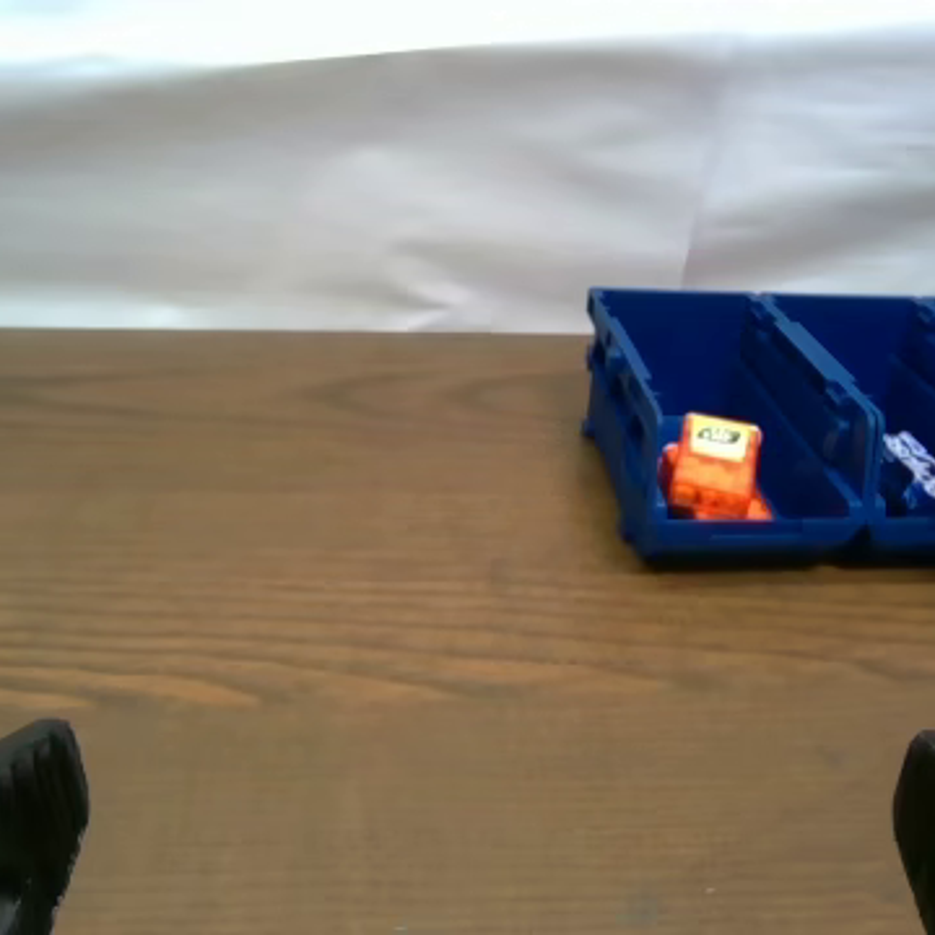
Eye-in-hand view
distance from fingertips to the blue wrapper at (920,489) (centimetres):
37.5
